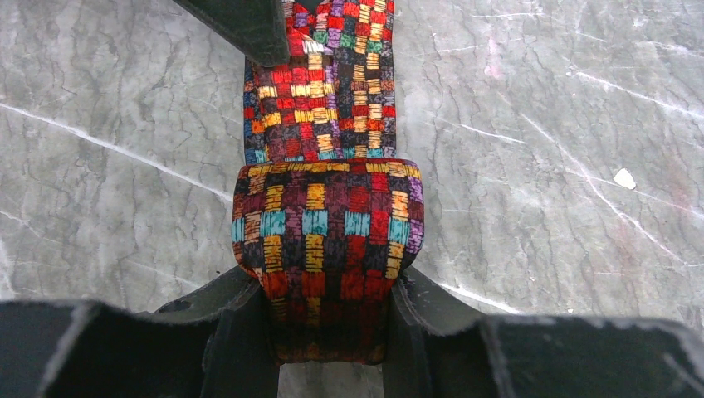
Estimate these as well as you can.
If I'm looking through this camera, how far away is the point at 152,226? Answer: 158 mm
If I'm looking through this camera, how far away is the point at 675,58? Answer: 185 mm
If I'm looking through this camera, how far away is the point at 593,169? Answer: 169 mm
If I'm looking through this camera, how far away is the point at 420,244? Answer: 101 mm
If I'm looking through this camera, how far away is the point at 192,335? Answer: 32 mm
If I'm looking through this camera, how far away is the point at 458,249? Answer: 158 mm
